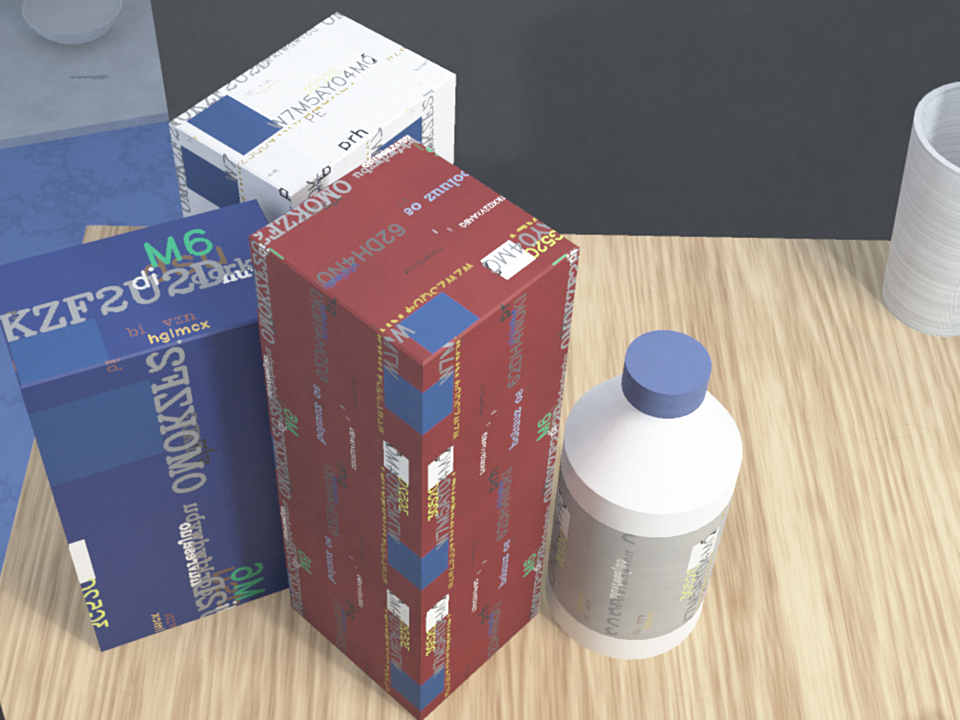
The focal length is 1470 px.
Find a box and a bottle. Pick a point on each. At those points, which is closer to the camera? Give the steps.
Box: pixel (414, 413), depth: about 43.5 cm
Bottle: pixel (641, 501), depth: about 51.9 cm
Comparison: 43.5 < 51.9
Closer to the camera: box
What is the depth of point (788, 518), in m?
0.644
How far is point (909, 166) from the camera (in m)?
0.671
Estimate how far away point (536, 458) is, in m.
0.515
